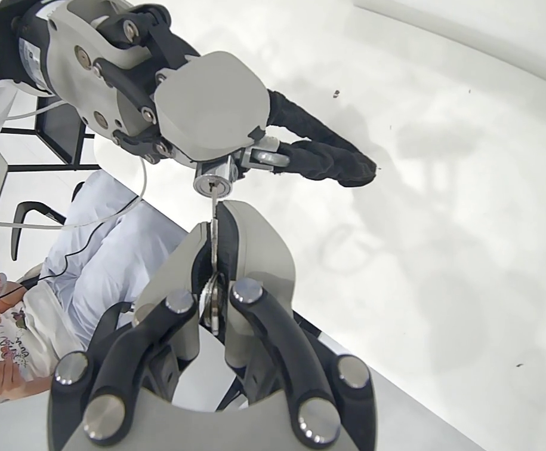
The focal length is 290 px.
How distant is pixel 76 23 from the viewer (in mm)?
114

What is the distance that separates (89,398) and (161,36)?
0.139 meters

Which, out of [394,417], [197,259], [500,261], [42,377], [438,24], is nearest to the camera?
[197,259]

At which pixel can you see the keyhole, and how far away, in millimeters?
[212,187], 130 millimeters

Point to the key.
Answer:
(213, 220)

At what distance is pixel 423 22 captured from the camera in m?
0.299

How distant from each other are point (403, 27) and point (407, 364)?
0.405 meters

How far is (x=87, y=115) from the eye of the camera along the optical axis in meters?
0.161

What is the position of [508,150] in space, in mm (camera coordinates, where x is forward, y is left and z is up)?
(314, -239, 77)

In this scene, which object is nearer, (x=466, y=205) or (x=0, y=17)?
(x=0, y=17)

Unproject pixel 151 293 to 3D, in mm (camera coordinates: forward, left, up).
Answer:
(88, 40, -22)

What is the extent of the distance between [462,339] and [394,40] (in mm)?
354

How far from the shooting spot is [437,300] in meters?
0.366

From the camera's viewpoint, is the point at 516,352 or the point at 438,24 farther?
the point at 516,352

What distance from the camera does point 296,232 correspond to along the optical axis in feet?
1.397

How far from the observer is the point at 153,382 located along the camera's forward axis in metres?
0.068

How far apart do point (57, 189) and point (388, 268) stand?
2.274 m

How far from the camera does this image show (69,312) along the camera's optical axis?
2.426ft

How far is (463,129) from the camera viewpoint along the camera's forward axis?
326 mm
